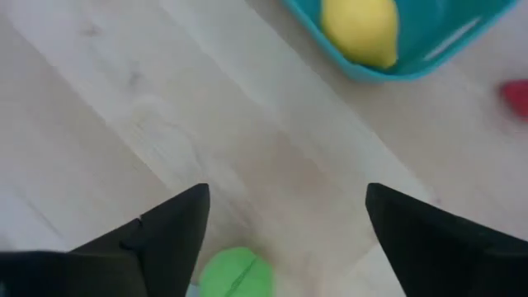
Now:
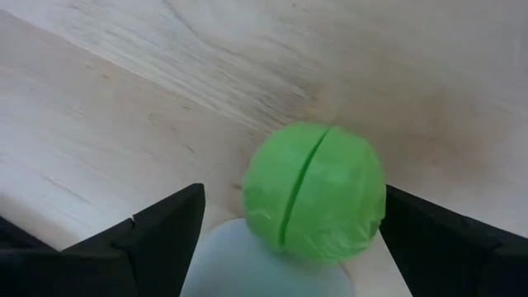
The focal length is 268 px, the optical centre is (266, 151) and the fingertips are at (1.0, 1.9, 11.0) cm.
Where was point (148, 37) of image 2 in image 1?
[178, 164]
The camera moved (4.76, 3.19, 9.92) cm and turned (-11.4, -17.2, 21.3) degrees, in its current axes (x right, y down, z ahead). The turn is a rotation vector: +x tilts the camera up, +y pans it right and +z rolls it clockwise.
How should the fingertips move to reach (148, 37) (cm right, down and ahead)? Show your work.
In image 1: (178, 164)
Lens distortion: small
Corrected for the turn = (178, 164) rotated by (11.4, 17.2, -21.3) degrees = (260, 127)
Disparity in x = 260 - 148 = 112 px
Pixels from centre = 260 - 266 = -6 px
Depth = (focal length · move right - pixels from centre · move ahead) / disparity = (268 · 4.76 - (-6) · 9.92) / 112 = (1275.68 - (-59.52)) / 112 = 1335.2 / 112 = 11.9 cm
Right of the camera = (x - centre x) · depth / focal length = (148 - 266) · 11.9 / 268 = -5.2 cm
Down from the camera = (y - centre y) · depth / focal length = (37 - 151) · 11.9 / 268 = -5.1 cm
Offset = (right, down, depth) - fingertips = (-5.2, -5.1, 11.9) - (1.0, 1.9, 11.0) = (-6.2, -7.0, 0.9) cm
Would the fingertips close on that exact spot? no
